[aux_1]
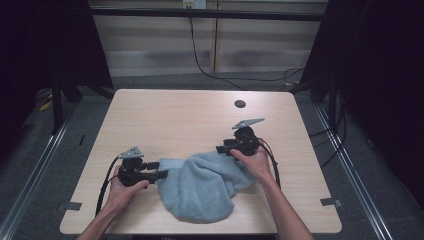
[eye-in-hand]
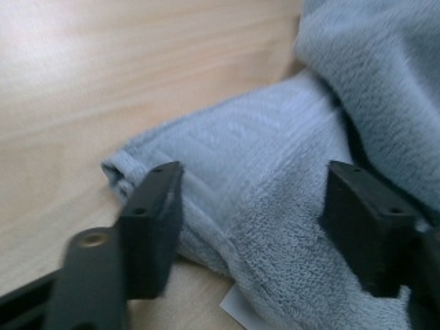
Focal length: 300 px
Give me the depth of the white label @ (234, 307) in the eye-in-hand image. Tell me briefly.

The white label @ (234, 307) in the eye-in-hand image sits about 11.7cm away.

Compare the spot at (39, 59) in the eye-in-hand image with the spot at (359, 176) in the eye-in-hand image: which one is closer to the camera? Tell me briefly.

I'd say the spot at (359, 176) in the eye-in-hand image.

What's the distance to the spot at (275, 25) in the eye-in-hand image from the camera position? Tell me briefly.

Its depth is about 25.9cm.

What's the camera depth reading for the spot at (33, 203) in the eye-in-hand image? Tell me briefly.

Looks like 11.6cm.

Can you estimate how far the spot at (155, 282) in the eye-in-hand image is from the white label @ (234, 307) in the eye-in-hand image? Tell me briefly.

My estimate is 5.8cm.

